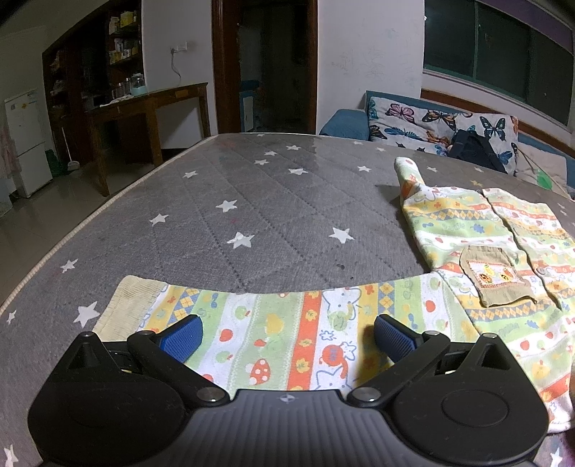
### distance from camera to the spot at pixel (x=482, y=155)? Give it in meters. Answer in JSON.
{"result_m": 1.262}

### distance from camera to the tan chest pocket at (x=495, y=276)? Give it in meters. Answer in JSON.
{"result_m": 0.179}

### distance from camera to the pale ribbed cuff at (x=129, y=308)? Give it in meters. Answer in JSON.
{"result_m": 0.165}

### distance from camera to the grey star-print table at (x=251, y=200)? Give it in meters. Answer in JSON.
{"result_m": 0.294}

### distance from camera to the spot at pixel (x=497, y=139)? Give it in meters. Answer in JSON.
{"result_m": 1.332}

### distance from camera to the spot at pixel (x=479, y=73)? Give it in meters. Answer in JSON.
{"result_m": 1.721}

